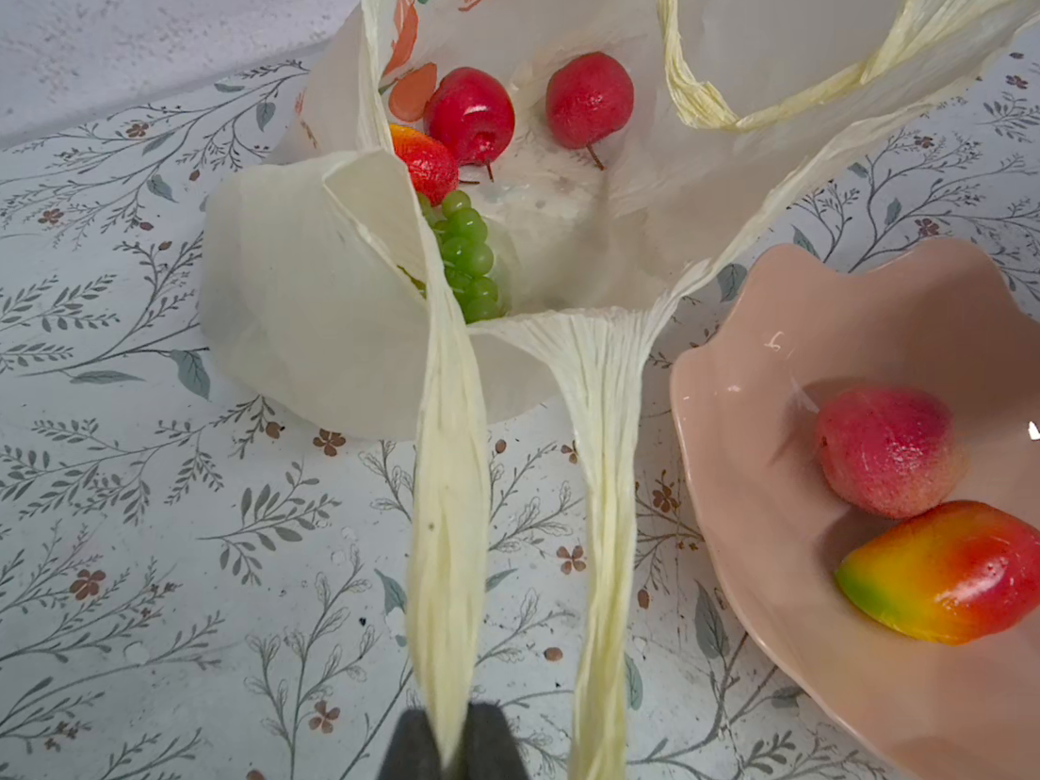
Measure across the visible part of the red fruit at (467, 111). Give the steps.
Physical span ≈ 5.6 cm
Edge pixels: (440, 84), (504, 149)
Span in pixels = √((504 - 440)² + (149 - 84)²) = 91 px
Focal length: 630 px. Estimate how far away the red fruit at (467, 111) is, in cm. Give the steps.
Distance from the camera = focal length × physical span / span in pixels = 630 × 5.6 / 91 = 38.8 cm
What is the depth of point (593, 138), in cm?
43.1
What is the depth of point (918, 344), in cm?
32.8
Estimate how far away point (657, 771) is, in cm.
25.4
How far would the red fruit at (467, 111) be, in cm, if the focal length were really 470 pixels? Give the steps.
Distance from the camera = focal length × physical span / span in pixels = 470 × 5.6 / 91 = 28.9 cm
